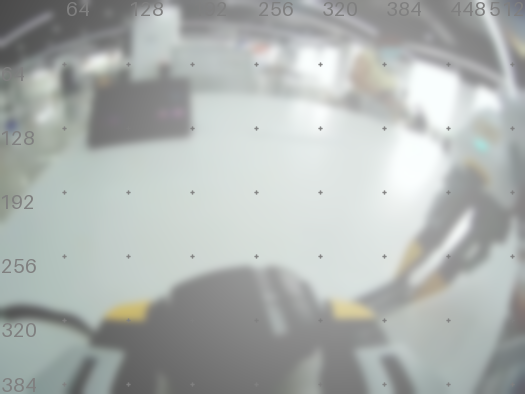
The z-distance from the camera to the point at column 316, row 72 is 547 centimetres.
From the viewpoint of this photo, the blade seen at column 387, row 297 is 16 centimetres away.
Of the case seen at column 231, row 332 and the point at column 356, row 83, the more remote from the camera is the point at column 356, row 83.
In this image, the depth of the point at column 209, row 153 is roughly 36 centimetres.
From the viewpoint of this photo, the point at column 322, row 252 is 21 centimetres away.
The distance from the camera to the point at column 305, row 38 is 520 centimetres.
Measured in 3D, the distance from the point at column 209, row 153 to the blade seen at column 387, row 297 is 34 centimetres.
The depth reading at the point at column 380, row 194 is 34 centimetres.
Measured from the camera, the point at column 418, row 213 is 32 centimetres away.
